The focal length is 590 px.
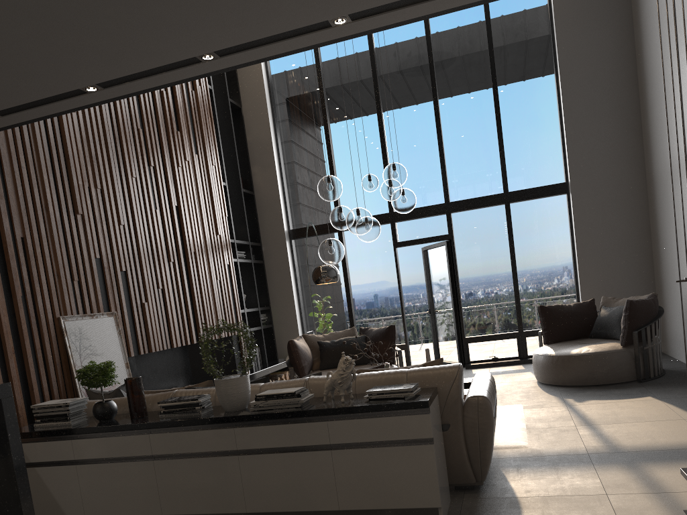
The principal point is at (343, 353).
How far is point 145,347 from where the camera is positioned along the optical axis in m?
5.96

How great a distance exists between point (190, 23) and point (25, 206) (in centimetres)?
268

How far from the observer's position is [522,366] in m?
8.43

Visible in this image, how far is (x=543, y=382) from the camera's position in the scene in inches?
269

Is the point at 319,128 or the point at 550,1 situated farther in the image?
the point at 319,128

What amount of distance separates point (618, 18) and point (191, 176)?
5967mm

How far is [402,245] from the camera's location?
905 cm

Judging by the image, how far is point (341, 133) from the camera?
30.2 feet

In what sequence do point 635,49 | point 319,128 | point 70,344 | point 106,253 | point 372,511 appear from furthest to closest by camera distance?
point 319,128, point 635,49, point 106,253, point 70,344, point 372,511

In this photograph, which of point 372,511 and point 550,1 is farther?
point 550,1

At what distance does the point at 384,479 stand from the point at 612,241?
6414 mm

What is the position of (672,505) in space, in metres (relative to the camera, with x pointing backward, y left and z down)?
(-3.05, -1.71, 0.79)

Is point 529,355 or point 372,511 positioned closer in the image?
point 372,511

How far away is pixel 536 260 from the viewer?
866 centimetres

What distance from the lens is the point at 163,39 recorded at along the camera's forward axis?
2.86 metres

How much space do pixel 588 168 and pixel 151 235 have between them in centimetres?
586

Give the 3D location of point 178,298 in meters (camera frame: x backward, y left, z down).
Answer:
(-6.68, 1.87, -0.63)

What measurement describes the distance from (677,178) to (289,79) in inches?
231

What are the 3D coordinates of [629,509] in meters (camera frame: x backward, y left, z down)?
(-3.08, -1.50, 0.82)

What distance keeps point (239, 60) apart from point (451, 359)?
688 cm

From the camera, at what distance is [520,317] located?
8.71 meters

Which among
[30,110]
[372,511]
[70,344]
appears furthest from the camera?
[70,344]

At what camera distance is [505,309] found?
29.1ft
